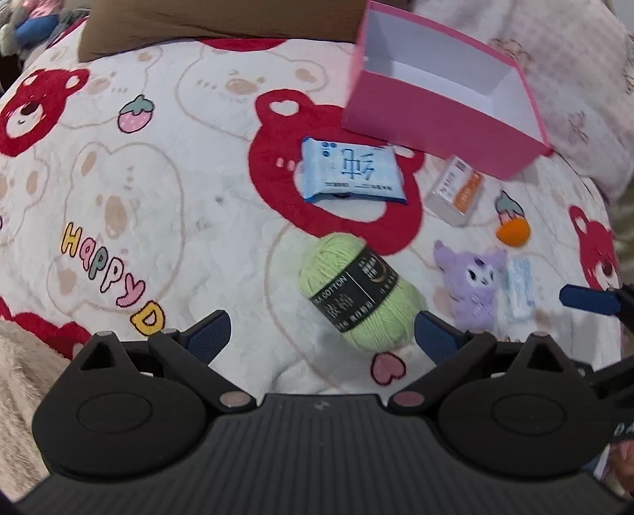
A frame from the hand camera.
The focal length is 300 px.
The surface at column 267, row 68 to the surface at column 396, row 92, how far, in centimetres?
22.3
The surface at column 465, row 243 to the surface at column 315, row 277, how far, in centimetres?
21.6
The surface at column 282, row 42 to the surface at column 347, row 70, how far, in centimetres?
12.7
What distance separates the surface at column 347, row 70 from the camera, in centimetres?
41.6
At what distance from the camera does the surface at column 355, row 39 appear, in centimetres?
43.1
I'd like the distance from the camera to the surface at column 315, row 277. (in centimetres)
25.8
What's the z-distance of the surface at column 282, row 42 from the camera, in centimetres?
41.9
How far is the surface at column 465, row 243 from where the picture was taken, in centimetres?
35.1
